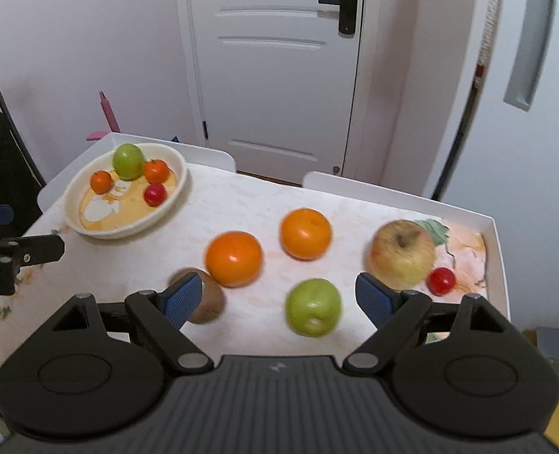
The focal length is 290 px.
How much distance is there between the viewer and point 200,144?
1.56m

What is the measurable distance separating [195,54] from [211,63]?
0.308ft

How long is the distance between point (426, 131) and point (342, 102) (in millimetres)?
763

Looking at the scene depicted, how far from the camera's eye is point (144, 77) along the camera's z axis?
1.01m

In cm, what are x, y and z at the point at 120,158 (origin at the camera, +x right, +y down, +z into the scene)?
(-24.2, -10.1, 38.4)

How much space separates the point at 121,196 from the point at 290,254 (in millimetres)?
269

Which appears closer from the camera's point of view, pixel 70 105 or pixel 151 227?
pixel 151 227

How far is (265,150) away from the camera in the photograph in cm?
147.2

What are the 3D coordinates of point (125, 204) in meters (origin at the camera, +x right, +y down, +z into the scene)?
(-0.224, -0.031, 0.379)

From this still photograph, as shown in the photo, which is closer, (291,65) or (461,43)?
(461,43)

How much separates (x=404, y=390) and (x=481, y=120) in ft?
1.30

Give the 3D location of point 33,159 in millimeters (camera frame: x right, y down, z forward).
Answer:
(-775, -198, 651)

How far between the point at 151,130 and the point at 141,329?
131.4cm

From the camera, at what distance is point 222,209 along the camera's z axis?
0.38m

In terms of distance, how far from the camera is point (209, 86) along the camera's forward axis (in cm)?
128.4

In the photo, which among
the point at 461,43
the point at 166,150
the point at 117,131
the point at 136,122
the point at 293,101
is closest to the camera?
the point at 461,43

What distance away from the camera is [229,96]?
1.30 m

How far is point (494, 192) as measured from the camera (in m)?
0.37

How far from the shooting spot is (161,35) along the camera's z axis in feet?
3.23

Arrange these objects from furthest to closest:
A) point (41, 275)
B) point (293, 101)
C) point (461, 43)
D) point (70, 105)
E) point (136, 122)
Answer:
1. point (293, 101)
2. point (136, 122)
3. point (70, 105)
4. point (41, 275)
5. point (461, 43)

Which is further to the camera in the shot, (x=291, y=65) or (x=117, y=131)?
(x=291, y=65)

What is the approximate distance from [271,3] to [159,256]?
1.10 m

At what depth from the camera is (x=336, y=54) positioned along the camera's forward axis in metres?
0.99
